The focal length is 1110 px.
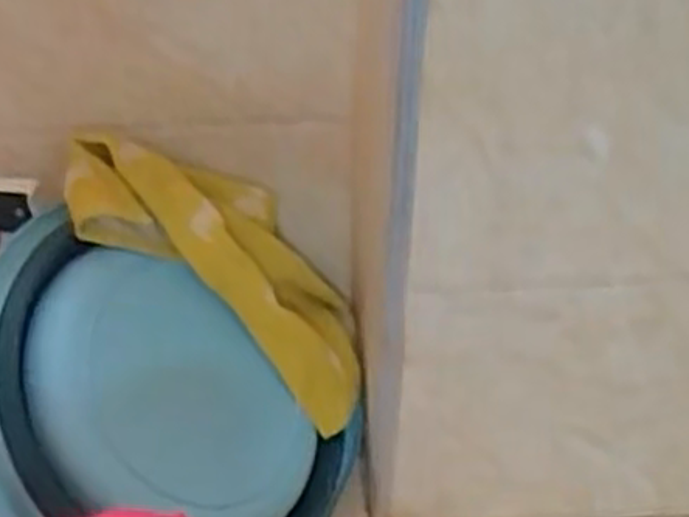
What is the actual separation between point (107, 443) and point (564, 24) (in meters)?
0.449

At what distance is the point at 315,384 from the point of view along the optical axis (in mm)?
952

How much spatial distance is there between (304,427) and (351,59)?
1.041 ft

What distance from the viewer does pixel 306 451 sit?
3.121ft

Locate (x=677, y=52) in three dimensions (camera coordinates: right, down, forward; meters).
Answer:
(0.206, -0.129, 0.726)

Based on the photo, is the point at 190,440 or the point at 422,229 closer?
the point at 422,229

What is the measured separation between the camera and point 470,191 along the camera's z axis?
2.380 feet

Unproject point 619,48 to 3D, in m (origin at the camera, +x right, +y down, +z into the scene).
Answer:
(0.171, -0.131, 0.723)

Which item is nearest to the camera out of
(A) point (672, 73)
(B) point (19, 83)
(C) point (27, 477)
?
(A) point (672, 73)

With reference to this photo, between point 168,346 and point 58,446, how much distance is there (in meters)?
0.114

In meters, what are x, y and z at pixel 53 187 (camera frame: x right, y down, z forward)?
(-0.262, -0.064, 0.981)

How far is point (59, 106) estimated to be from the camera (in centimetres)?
93.4

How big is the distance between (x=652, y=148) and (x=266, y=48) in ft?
1.125

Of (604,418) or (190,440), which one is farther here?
(604,418)

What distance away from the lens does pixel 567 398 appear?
93.0cm

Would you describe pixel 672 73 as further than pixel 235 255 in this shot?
No

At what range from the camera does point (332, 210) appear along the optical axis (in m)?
1.015

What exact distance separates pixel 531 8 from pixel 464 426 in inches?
15.43

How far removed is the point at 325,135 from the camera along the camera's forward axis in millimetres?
1001

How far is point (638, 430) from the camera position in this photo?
0.967m

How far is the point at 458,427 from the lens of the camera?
3.139 feet

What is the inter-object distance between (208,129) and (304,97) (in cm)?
9.1

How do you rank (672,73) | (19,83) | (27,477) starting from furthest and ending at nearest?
(19,83) > (27,477) > (672,73)
